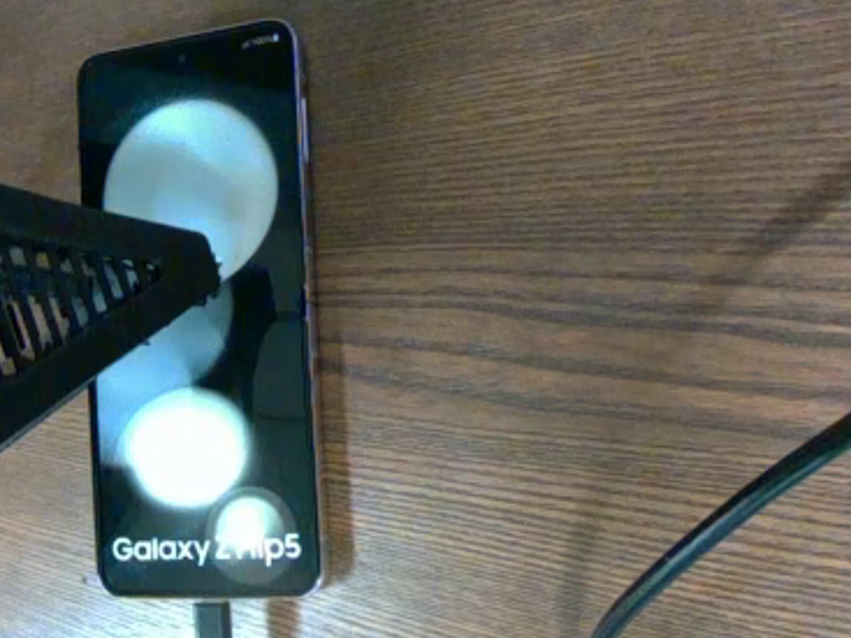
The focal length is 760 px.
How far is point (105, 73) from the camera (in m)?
0.229
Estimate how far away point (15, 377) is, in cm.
16.1
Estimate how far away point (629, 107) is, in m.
0.170
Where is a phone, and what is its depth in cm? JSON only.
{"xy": [191, 100], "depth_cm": 22.1}
